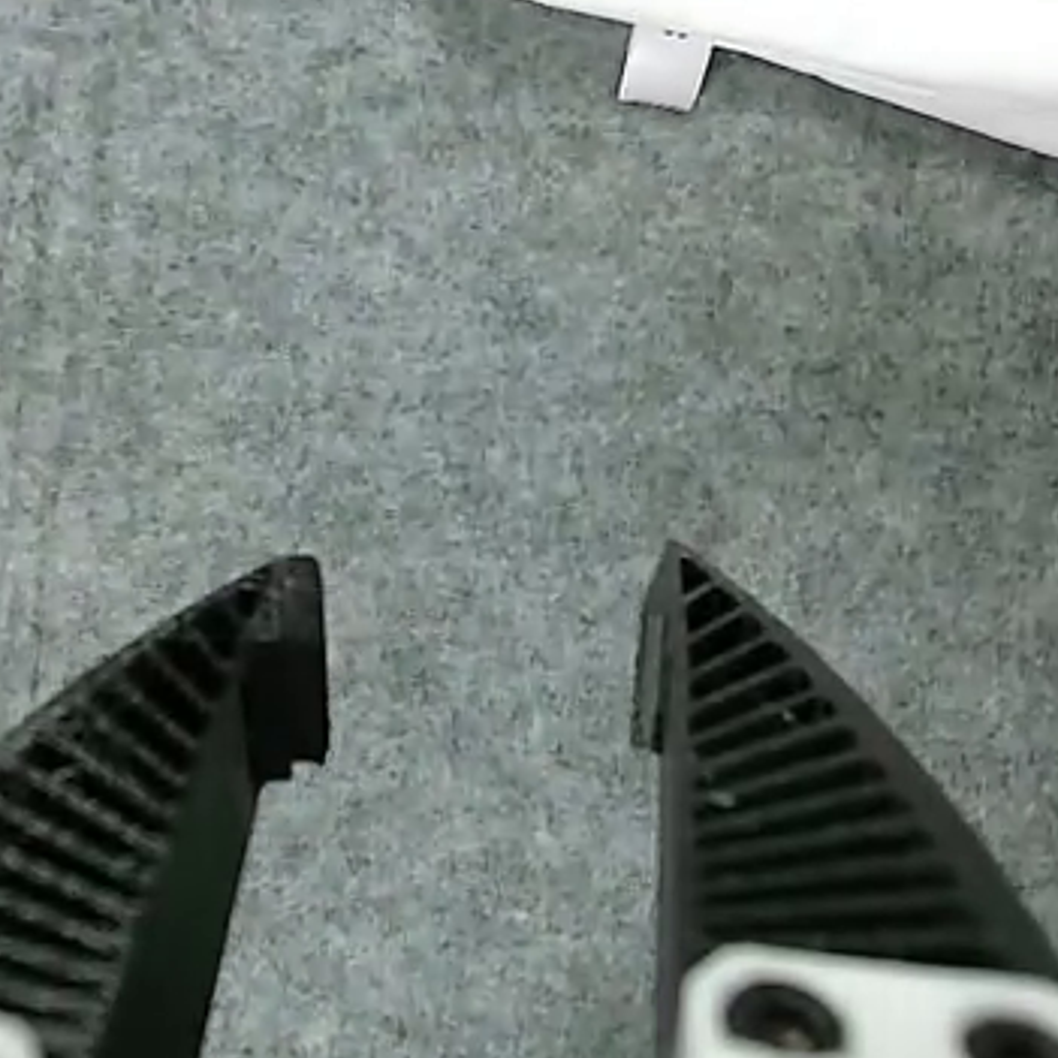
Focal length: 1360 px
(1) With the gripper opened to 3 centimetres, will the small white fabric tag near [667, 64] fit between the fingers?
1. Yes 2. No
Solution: 1
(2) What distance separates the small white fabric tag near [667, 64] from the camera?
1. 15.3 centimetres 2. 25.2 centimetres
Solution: 2
